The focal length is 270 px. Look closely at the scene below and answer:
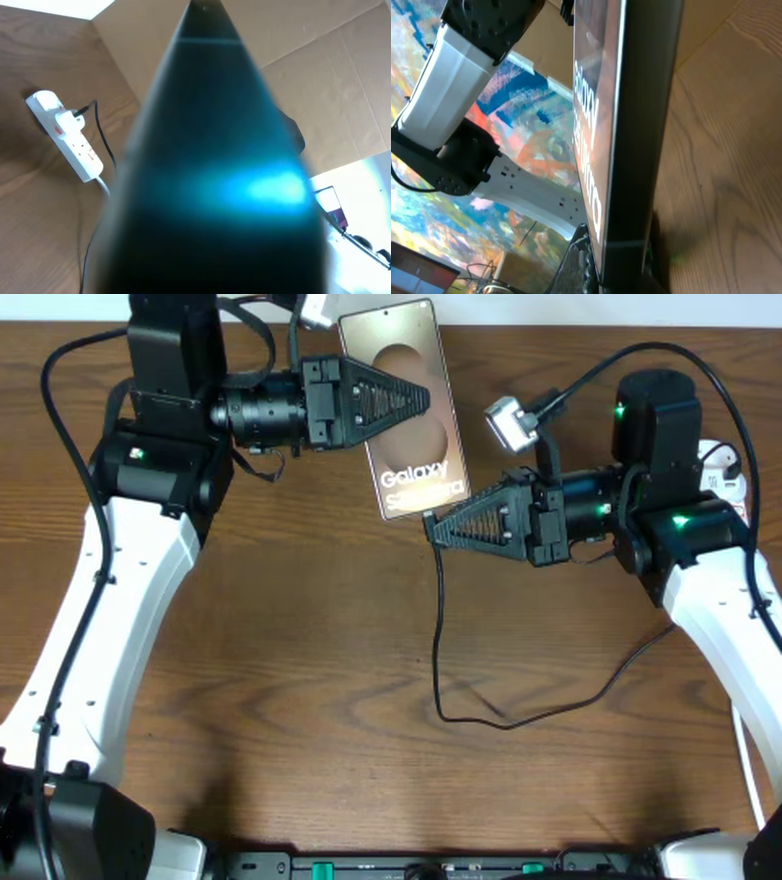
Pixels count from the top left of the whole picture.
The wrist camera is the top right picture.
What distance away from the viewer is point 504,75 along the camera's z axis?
927mm

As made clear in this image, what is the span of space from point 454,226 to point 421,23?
107.7 cm

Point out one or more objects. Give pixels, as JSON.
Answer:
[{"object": "phone", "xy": [640, 122]}]

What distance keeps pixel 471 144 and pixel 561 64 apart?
582 mm

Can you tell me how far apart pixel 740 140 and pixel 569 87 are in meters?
0.594

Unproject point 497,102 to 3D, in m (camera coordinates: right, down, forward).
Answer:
(-0.332, -0.166, 0.993)

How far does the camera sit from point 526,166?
1.174 meters

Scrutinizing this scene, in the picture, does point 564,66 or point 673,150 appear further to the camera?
point 564,66

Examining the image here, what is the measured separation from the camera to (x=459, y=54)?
0.896ft

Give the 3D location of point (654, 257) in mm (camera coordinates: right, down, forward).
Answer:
(132, 213, 506)

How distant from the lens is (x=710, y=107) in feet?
2.006

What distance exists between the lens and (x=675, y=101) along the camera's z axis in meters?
0.771

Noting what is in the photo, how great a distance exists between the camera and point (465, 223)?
4.824 ft

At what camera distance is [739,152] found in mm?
470

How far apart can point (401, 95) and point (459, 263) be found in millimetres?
1170

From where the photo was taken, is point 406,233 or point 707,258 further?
point 406,233

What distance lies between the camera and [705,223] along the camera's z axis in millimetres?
459

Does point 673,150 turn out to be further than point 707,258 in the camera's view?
Yes
